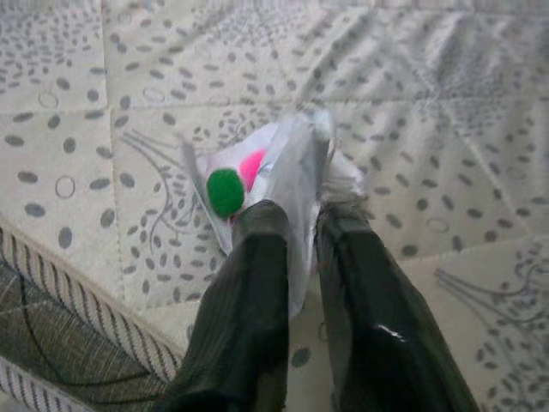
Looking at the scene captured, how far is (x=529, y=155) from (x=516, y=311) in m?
0.108

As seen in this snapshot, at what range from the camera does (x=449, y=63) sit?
24.9cm

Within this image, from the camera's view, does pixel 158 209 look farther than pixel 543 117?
No

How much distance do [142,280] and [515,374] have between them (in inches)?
5.93

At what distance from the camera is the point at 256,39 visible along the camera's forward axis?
8.74 inches

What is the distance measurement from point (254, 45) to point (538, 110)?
198 millimetres

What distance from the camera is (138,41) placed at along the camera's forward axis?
0.203m

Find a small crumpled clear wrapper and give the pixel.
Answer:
(283,166)

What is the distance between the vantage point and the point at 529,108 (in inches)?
9.37

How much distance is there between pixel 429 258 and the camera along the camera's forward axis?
0.160m

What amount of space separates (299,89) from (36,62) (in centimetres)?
14.1

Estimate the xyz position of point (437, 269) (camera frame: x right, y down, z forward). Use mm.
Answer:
(74, 30, 158)

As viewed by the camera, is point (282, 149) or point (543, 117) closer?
point (282, 149)

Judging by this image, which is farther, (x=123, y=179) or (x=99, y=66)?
(x=99, y=66)

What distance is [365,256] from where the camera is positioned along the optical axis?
2.86 inches

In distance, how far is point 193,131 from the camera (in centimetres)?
17.4

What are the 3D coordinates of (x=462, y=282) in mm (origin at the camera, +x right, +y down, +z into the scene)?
(85, 36, 156)

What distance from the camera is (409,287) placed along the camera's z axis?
0.069 meters
